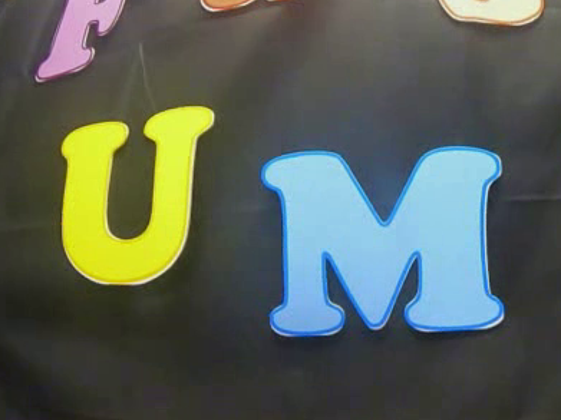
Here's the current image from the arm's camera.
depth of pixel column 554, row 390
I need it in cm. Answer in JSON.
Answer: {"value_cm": 49.3}
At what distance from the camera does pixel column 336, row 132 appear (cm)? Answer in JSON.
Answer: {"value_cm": 63.6}
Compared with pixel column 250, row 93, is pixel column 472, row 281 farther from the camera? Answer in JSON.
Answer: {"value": false}
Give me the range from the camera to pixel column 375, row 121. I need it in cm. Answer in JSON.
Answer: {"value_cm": 62.2}
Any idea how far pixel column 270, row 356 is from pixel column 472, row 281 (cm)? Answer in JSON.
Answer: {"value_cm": 30.6}
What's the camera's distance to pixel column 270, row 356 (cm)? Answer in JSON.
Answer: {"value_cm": 62.3}
